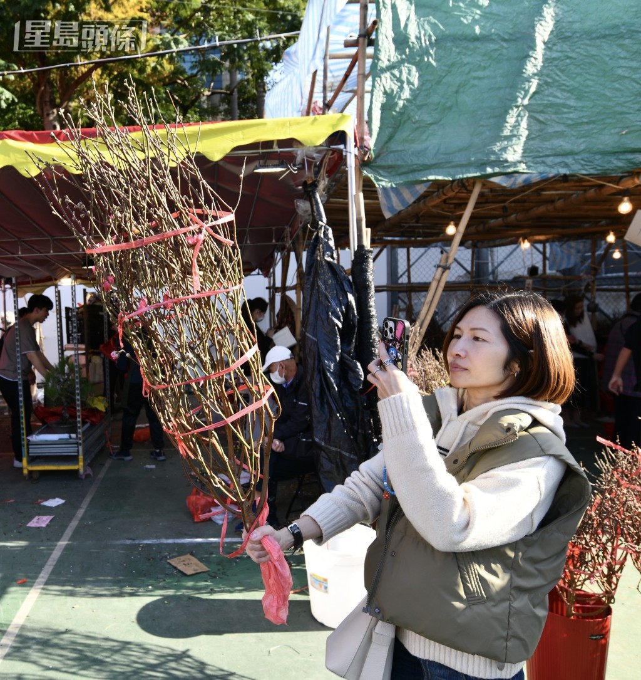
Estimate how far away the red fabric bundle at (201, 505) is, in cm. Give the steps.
Edges: (209, 495), (193, 522)
True size ≈ 24.7 cm
Size in the image = sqrt((209 - 193)^2 + (522 - 495)^2) = 31 px
Focal length ≈ 600 px
Depth = focal length * true size / size in the image = 600 * 24.7 / 31 = 478.1 cm
